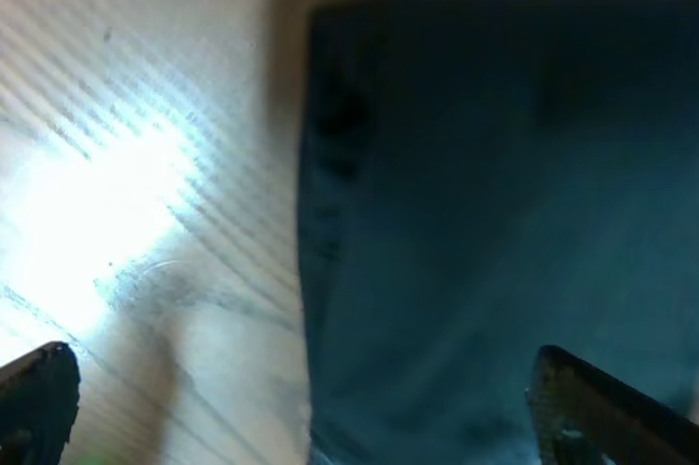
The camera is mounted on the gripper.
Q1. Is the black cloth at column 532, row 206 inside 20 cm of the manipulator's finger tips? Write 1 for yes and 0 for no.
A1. 1

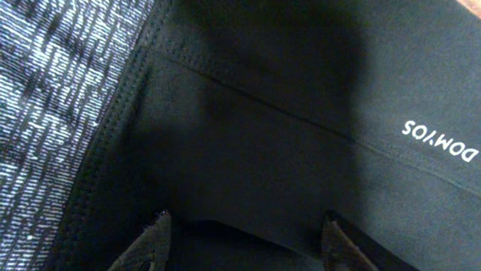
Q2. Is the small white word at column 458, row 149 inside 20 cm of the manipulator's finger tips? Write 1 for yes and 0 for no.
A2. 1

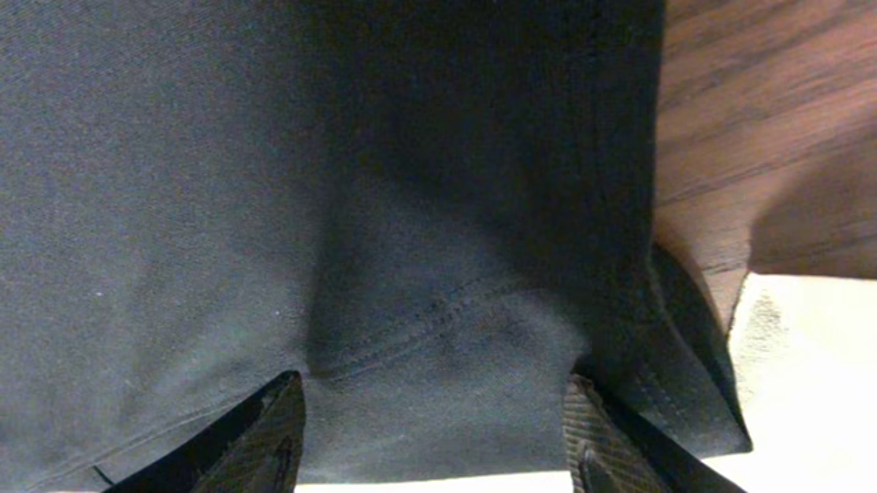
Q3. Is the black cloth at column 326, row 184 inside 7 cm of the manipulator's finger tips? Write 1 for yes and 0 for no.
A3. 1

